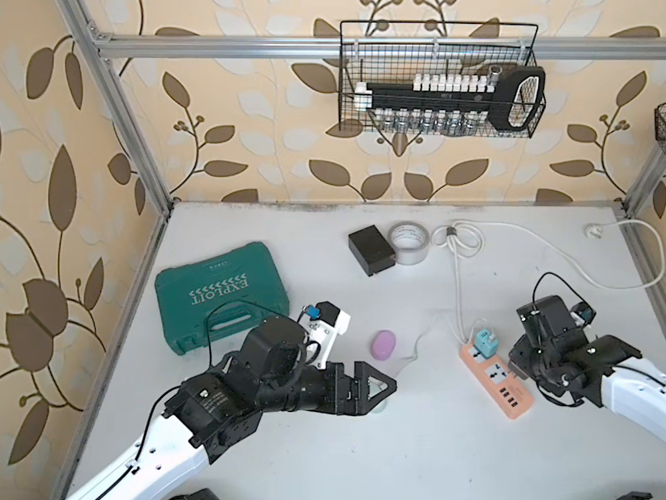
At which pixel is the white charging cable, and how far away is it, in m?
(440, 327), 0.998 m
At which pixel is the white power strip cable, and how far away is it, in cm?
(592, 231), 114.5 cm
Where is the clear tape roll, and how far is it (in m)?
(410, 241), 1.148 m
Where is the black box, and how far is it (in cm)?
(375, 254), 107.9 cm
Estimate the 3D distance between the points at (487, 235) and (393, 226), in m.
0.225
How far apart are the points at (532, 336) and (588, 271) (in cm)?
47.4
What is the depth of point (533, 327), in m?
0.686
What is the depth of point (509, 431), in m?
0.886
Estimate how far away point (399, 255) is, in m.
1.107
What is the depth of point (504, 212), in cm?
123.2
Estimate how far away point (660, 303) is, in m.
1.064
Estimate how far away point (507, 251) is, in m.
1.130
